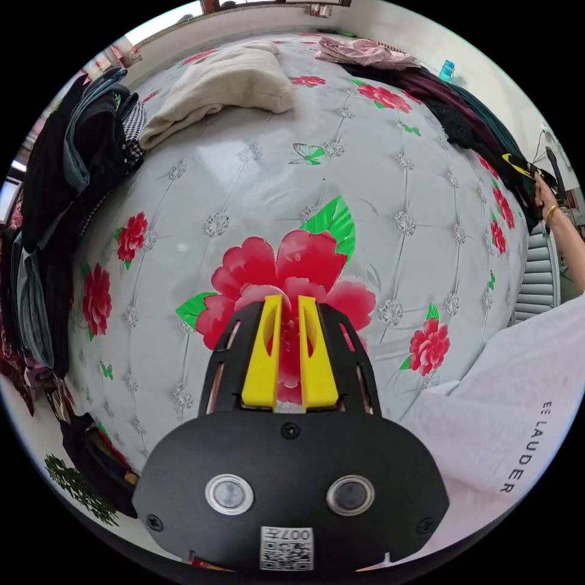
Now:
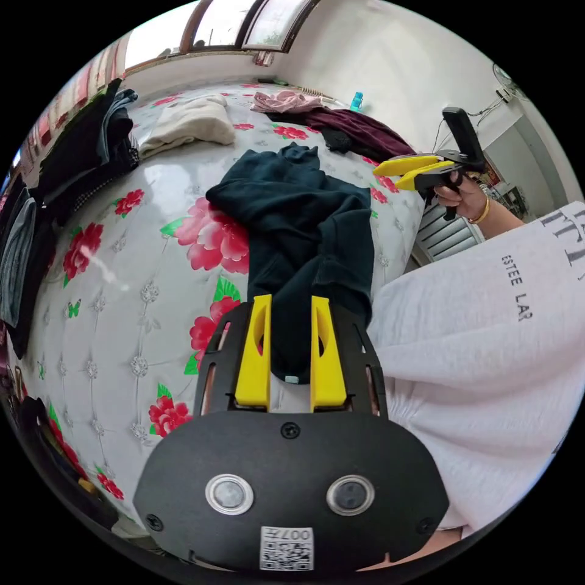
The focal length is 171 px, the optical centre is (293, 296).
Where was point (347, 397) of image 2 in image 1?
on the gripper
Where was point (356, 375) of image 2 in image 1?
on the gripper
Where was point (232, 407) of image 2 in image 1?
on the gripper
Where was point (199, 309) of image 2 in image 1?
hidden
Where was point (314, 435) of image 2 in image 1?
on the gripper
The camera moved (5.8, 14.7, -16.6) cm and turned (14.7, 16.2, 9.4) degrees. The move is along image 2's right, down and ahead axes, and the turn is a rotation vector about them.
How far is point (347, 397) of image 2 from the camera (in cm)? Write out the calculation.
Same point in image 1: it moves with the camera, so can't triangulate
Depth ≈ 6.2 cm
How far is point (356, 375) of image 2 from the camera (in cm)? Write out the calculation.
Same point in image 1: it moves with the camera, so can't triangulate
Depth ≈ 7.0 cm
